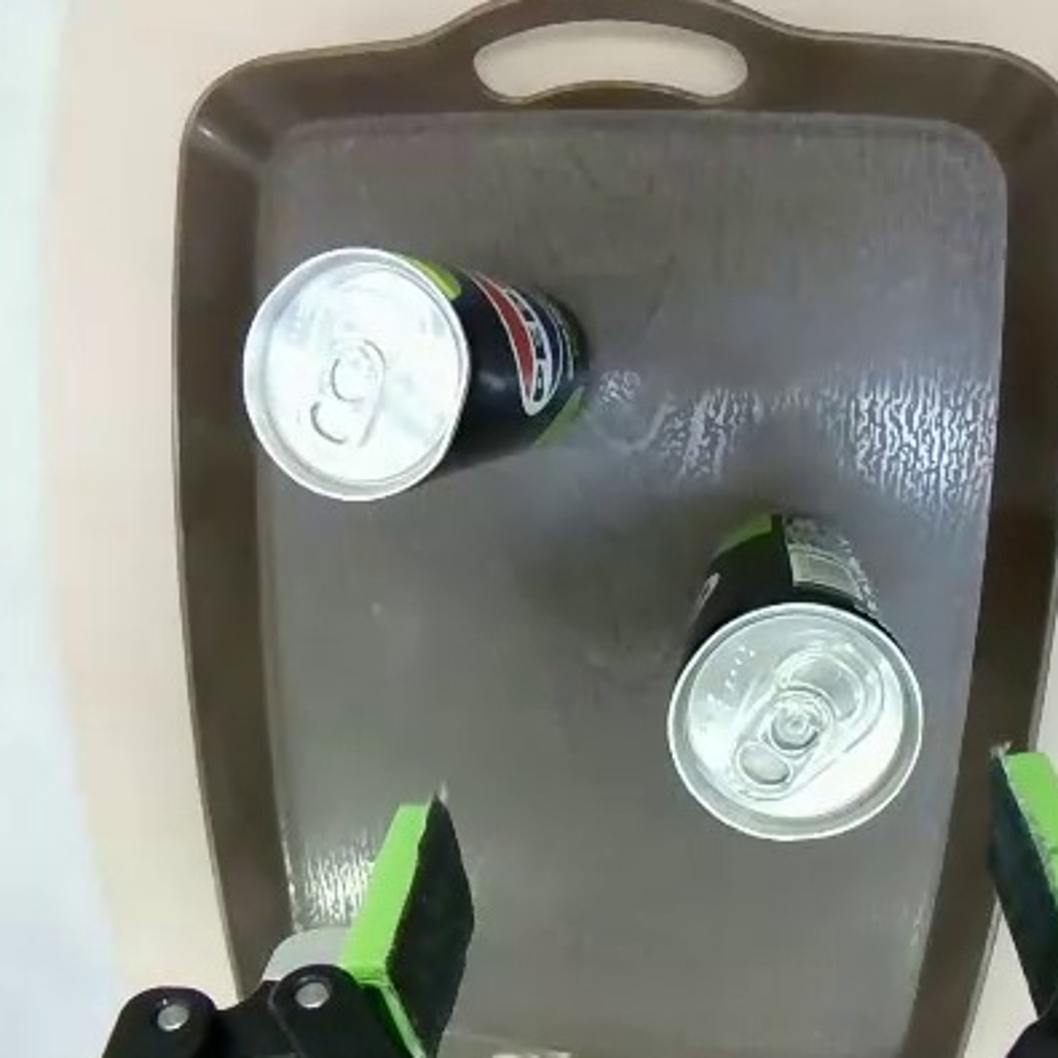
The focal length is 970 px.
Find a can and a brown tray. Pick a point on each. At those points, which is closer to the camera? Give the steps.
Can: pixel (395, 368), depth ≈ 19.0 cm
Brown tray: pixel (818, 266), depth ≈ 28.8 cm
Depths: 19.0 < 28.8
Closer: can
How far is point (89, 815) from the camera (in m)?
0.374
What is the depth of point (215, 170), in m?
0.293
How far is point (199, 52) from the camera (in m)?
0.305
